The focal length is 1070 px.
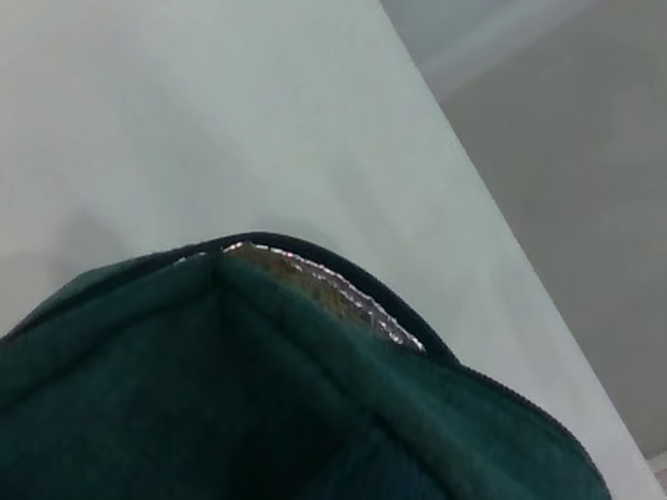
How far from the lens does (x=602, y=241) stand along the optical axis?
138.1 centimetres

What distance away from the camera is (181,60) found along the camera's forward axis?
57.4 cm

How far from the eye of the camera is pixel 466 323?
717 millimetres

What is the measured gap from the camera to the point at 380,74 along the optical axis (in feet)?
2.651

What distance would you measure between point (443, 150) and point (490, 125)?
1.922 feet

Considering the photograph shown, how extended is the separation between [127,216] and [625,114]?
99.6 cm

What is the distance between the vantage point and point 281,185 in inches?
23.53

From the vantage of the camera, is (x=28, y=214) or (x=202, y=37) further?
(x=202, y=37)

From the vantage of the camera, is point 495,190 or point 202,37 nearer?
point 202,37

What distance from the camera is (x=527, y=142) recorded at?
4.576 feet

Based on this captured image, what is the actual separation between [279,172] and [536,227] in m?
0.859

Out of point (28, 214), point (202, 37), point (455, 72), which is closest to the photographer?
point (28, 214)

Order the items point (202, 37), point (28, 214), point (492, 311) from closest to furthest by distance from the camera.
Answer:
point (28, 214) → point (202, 37) → point (492, 311)

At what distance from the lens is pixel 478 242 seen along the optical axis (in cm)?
80.6

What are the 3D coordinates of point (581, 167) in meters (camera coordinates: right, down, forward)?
(0.316, -0.106, 1.374)

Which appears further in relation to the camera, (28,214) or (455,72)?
(455,72)

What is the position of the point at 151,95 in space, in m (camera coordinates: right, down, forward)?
(-0.091, -0.078, 0.531)

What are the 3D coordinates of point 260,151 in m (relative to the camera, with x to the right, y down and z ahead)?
(-0.041, -0.055, 0.597)

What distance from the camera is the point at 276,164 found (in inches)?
23.87

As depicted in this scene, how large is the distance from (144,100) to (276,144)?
0.111 m

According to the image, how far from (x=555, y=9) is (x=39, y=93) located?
0.939 m

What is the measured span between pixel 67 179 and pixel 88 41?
0.308 feet

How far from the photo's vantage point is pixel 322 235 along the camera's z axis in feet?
2.003
